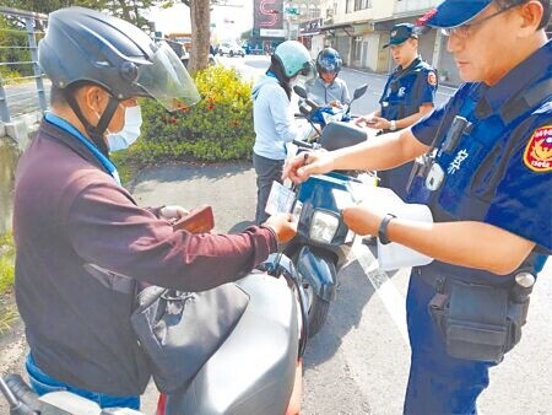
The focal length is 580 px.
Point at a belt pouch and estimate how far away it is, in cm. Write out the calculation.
Location: (474, 321)
Endpoints: (460, 281), (488, 361)
Apparent size = sqrt((488 - 460)**2 + (361 - 281)**2) = 85 px
Physical size ~ 20.8 cm
Depth = focal length * physical size / apparent size = 580 * 20.8 / 85 = 141.9 cm
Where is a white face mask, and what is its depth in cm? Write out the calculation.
Location: (126, 130)
Endpoints: (113, 150), (139, 106)
Apparent size = sqrt((139 - 113)**2 + (150 - 106)**2) = 51 px
Physical size ~ 13.4 cm
Depth = focal length * physical size / apparent size = 580 * 13.4 / 51 = 152.4 cm
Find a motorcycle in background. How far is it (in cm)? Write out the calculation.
Location: (324, 210)
Endpoints: (312, 335), (331, 107)
Apparent size = sqrt((331 - 312)**2 + (335 - 107)**2) = 229 px
Physical size ~ 87.7 cm
Depth = focal length * physical size / apparent size = 580 * 87.7 / 229 = 222.1 cm
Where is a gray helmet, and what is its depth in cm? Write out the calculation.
Location: (112, 58)
Endpoints: (46, 34), (196, 90)
Apparent size = sqrt((196 - 46)**2 + (90 - 34)**2) = 160 px
Physical size ~ 34.9 cm
Depth = focal length * physical size / apparent size = 580 * 34.9 / 160 = 126.5 cm
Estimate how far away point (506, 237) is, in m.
1.285
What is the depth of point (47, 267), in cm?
121.8
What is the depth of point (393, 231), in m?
1.374
